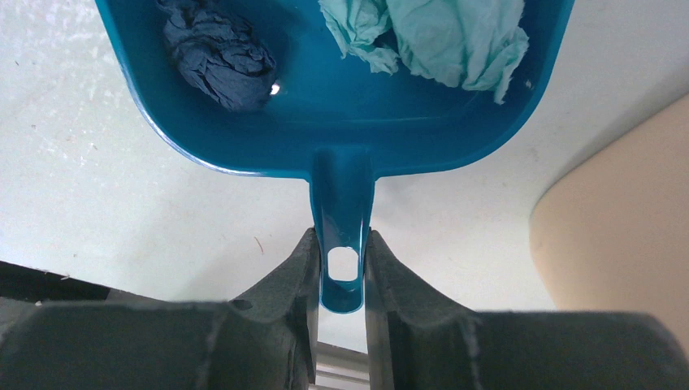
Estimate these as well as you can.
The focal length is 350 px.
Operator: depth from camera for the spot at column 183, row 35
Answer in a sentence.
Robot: It's 10.3 cm away.
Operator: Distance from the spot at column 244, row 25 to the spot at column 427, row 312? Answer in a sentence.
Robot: It comes to 9.7 cm.
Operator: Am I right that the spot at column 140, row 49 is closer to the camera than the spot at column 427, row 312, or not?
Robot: No.
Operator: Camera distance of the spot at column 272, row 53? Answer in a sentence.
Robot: It's 11.8 cm away.
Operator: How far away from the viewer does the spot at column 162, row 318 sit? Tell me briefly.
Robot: Around 3.3 cm.
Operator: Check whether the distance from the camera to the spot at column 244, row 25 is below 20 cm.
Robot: Yes.
